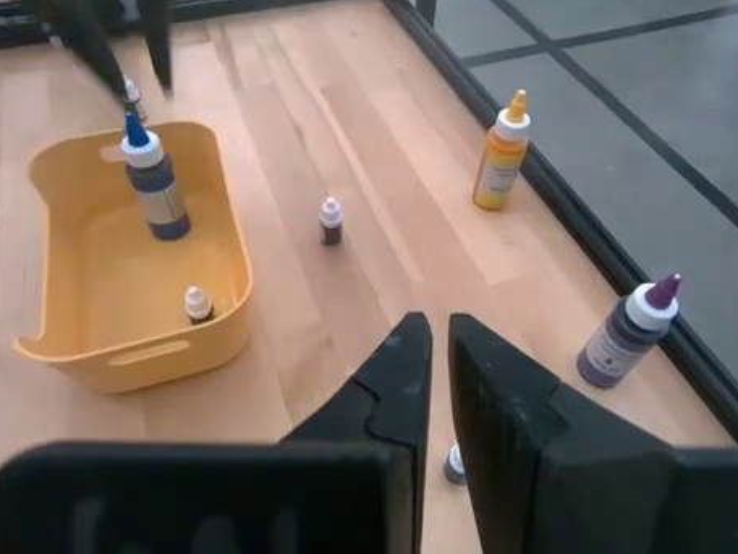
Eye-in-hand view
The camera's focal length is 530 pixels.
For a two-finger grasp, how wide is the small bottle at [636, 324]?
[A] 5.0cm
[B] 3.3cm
B
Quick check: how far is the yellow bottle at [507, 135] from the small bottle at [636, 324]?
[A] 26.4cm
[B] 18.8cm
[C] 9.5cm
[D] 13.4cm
B
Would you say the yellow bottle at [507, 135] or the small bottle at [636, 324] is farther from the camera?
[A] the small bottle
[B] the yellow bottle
B
